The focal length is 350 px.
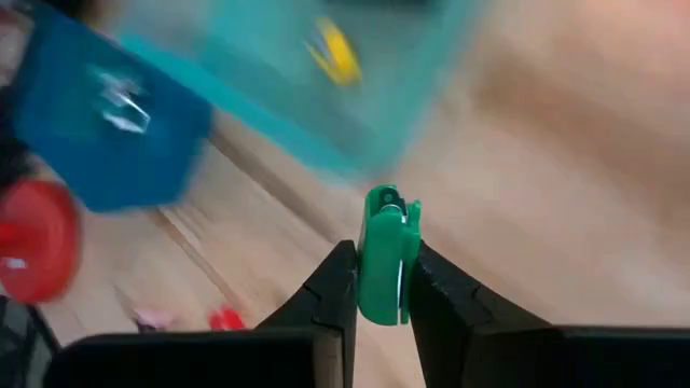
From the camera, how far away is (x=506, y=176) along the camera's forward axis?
211 millimetres

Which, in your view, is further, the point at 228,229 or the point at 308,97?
the point at 228,229

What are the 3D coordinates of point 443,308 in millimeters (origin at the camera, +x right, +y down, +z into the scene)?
(19, 23, 69)

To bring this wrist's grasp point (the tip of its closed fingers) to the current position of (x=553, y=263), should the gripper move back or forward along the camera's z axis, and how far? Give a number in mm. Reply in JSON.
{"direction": "forward", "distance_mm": 89}

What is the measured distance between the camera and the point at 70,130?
383 millimetres

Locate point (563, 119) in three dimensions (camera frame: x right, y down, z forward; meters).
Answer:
(0.123, -0.044, 0.199)

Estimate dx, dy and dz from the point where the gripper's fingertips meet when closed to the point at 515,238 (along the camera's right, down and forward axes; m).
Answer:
(0.088, 0.007, 0.098)

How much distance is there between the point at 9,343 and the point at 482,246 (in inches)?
24.41

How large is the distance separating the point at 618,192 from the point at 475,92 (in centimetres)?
9.7

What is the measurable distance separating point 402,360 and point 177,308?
22.1cm

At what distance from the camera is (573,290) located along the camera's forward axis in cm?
19.3

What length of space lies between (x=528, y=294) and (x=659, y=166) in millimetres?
95

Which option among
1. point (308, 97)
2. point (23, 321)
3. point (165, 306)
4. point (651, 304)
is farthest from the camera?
point (23, 321)

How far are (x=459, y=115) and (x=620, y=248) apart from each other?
115 millimetres

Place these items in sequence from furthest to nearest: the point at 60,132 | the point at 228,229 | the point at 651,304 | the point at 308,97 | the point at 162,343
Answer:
1. the point at 60,132
2. the point at 228,229
3. the point at 308,97
4. the point at 651,304
5. the point at 162,343

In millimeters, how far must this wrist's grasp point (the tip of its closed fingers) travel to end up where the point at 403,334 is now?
148

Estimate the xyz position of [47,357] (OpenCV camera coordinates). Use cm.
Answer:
(-37.0, 19.9, 42.4)

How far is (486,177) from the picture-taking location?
21.5 cm

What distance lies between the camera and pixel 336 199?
0.855ft

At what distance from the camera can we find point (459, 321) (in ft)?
0.202

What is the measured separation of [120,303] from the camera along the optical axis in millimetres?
368

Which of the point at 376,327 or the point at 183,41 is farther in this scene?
the point at 183,41

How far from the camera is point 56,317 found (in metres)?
0.422

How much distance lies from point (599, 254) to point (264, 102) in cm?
25.9

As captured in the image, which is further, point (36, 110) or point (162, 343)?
point (36, 110)

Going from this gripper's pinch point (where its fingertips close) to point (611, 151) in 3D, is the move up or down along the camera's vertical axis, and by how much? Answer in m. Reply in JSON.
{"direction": "up", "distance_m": 0.042}

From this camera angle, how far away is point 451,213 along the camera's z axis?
0.224m
